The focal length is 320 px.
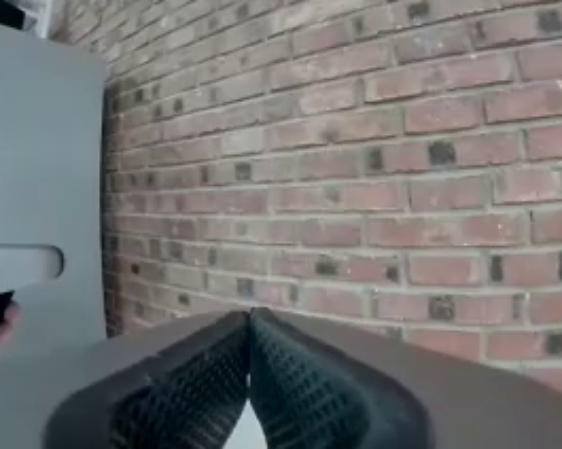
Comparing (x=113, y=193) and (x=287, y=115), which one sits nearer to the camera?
(x=287, y=115)

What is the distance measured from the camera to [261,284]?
65.9 cm

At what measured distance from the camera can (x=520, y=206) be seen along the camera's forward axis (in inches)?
16.79

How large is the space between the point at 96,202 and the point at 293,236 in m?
0.565

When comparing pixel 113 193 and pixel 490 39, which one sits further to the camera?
pixel 113 193

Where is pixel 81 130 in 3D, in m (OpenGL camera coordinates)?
(-0.532, 0.233, -0.730)

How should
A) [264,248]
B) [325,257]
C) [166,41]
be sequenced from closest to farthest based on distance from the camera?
[325,257] < [264,248] < [166,41]

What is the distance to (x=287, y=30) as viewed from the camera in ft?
1.849

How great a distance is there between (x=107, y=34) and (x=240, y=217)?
841mm

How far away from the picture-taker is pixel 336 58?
526mm

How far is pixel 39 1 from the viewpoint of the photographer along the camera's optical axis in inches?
37.02

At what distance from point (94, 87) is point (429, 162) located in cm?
84.8

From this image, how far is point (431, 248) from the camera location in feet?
1.631

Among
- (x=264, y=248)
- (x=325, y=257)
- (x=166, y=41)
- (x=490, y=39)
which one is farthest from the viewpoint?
(x=166, y=41)

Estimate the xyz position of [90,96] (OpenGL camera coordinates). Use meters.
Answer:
(-0.526, 0.335, -0.737)

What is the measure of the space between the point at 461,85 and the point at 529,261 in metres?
0.284

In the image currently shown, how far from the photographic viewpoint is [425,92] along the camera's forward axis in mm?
467

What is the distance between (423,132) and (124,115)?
0.808m

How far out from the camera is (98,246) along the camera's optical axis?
0.819 meters

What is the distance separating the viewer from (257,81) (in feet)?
2.003

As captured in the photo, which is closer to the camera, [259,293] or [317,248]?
[317,248]

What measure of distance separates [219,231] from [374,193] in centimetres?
34.1

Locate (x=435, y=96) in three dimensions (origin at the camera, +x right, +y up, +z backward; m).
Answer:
(0.251, 0.193, -0.460)
